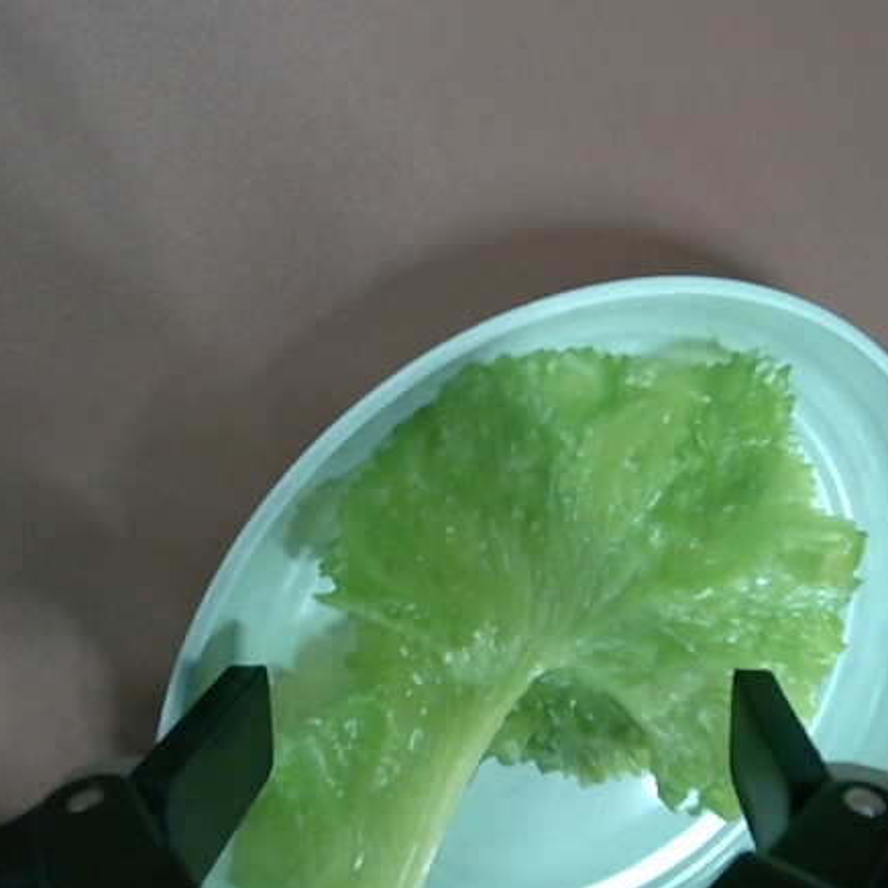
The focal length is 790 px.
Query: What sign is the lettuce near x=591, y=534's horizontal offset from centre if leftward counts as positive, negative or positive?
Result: Negative
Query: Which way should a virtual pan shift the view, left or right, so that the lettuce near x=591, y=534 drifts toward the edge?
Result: Left
